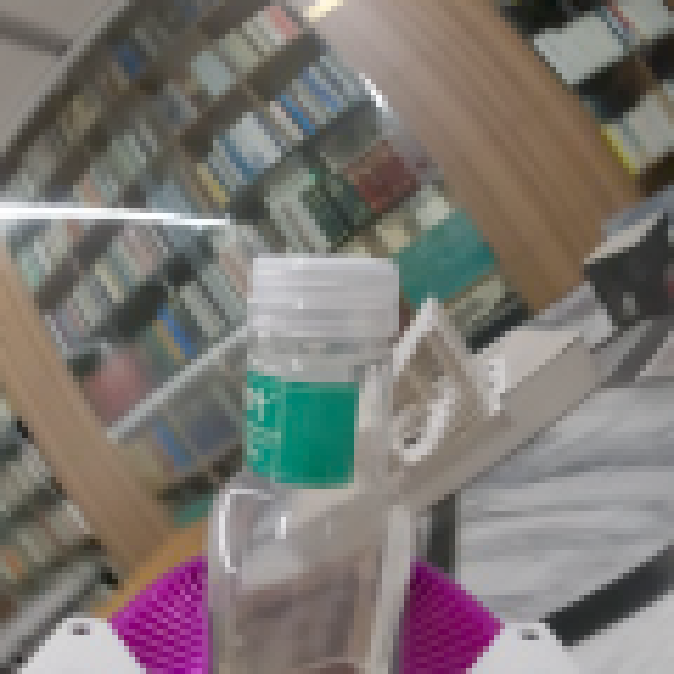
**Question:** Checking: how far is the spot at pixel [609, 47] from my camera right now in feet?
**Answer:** 5.7 ft.

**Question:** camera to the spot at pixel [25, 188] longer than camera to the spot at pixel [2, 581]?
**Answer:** Nope.

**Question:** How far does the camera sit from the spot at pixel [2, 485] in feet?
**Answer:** 10.2 ft.

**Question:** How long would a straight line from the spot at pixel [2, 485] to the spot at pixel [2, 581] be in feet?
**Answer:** 4.1 ft.

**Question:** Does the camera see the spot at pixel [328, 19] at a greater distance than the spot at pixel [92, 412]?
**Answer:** Nope.

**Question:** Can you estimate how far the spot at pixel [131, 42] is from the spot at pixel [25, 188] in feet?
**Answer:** 3.8 ft.

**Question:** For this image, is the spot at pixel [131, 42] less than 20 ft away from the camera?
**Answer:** Yep.

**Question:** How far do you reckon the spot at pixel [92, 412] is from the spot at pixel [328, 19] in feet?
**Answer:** 8.4 ft.

